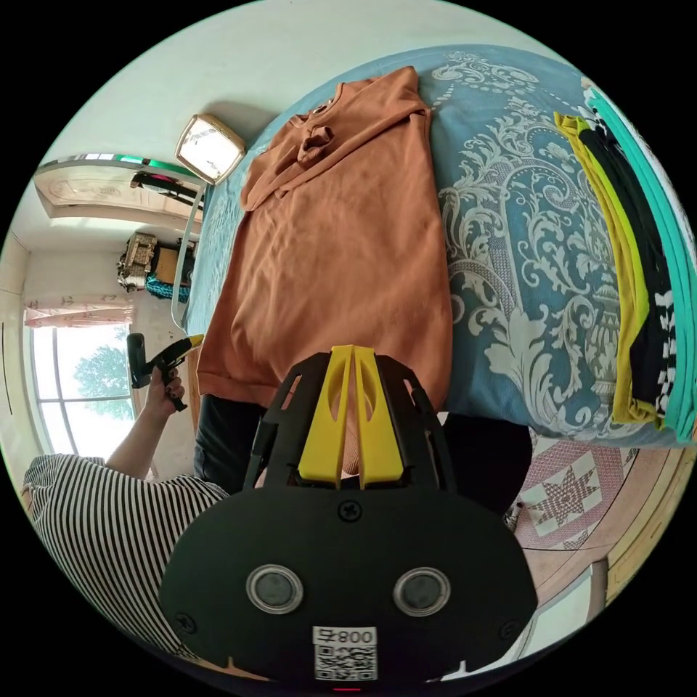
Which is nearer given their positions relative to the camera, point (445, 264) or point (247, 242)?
point (445, 264)

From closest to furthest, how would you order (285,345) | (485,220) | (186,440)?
(485,220) → (285,345) → (186,440)

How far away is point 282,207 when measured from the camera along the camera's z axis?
334 mm

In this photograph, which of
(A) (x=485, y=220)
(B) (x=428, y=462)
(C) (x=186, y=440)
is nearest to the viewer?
(B) (x=428, y=462)

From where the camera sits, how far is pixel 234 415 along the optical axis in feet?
1.189

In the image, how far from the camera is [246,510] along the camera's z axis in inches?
1.62

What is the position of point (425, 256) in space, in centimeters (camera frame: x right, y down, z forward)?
(7.6, -9.7, 18.2)

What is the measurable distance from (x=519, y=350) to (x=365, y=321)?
15.8 cm

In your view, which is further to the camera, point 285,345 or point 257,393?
point 257,393

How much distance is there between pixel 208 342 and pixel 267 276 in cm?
22.9

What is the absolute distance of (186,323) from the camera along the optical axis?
2.719 feet

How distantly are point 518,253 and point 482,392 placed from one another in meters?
0.134

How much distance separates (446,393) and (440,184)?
236 mm

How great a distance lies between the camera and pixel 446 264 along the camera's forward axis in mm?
174

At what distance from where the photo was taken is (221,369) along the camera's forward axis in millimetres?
402

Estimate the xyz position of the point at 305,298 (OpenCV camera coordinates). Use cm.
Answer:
(-6.5, -7.9, 28.3)

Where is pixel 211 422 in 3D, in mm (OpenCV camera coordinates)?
(-294, 148, 357)

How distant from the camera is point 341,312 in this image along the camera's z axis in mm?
246

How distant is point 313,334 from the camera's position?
0.273 meters

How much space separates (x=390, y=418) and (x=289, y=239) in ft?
1.124

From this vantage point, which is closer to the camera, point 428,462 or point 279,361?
point 428,462

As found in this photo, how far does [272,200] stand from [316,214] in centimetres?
20.0

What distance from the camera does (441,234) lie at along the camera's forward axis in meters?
0.175
